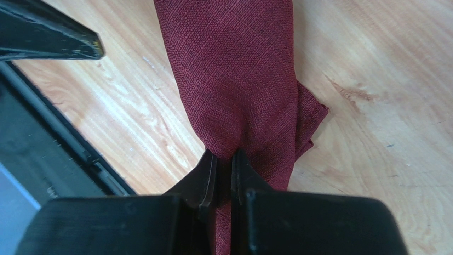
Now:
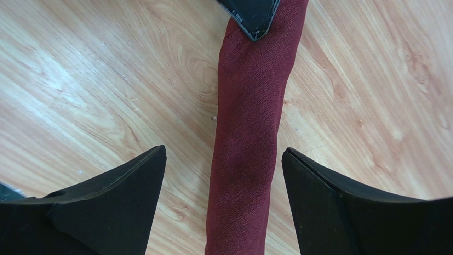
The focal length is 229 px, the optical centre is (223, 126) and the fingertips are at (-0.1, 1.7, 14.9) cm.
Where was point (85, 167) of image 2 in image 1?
[133, 146]
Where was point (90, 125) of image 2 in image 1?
[133, 110]
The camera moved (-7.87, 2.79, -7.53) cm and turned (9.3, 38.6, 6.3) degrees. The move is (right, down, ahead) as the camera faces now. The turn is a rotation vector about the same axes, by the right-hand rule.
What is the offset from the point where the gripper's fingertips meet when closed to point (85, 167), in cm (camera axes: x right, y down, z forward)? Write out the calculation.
In image 1: (133, 146)
Lens distortion: small
With the camera's turn undone = (133, 146) rotated by (-9.3, -38.6, -6.3) degrees = (-180, 255)
Disparity in x = -180 - 85 = -265 px
Pixels from centre = -180 - 223 = -403 px
Depth = (focal length * move right - pixels from centre * move ahead) / disparity = (229 * (-7.87) - (-403) * (-7.53)) / (-265) = (-1802.23 - 3034.59) / (-265) = -4836.82 / (-265) = 18.3 cm
Right of the camera = (x - centre x) * depth / focal length = (85 - 223) * 18.3 / 229 = -11.0 cm
Down from the camera = (y - centre y) * depth / focal length = (167 - 126) * 18.3 / 229 = 3.3 cm
Offset = (right, down, depth) - fingertips = (-11.0, 3.3, 18.3) - (-0.1, 1.7, 14.9) = (-10.9, 1.6, 3.4) cm
Between the fingers? no
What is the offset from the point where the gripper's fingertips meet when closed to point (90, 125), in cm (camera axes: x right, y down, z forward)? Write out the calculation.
In image 1: (133, 110)
Lens distortion: small
With the camera's turn undone = (133, 110) rotated by (-9.3, -38.6, -6.3) degrees = (-177, 184)
Disparity in x = -177 - 90 = -267 px
Pixels from centre = -177 - 223 = -400 px
Depth = (focal length * move right - pixels from centre * move ahead) / disparity = (229 * (-7.87) - (-400) * (-7.53)) / (-267) = (-1802.23 - 3012) / (-267) = -4814.23 / (-267) = 18.0 cm
Right of the camera = (x - centre x) * depth / focal length = (90 - 223) * 18.0 / 229 = -10.5 cm
Down from the camera = (y - centre y) * depth / focal length = (125 - 126) * 18.0 / 229 = -0.1 cm
Offset = (right, down, depth) - fingertips = (-10.5, -0.1, 18.0) - (-0.1, 1.7, 14.9) = (-10.4, -1.8, 3.1) cm
Between the fingers? no
